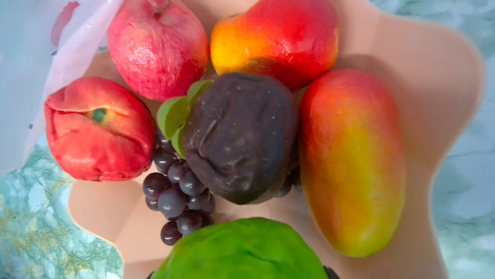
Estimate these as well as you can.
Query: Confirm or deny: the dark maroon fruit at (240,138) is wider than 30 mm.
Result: yes
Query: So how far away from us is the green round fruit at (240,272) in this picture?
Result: 67 mm
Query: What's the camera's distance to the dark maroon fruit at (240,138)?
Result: 86 mm
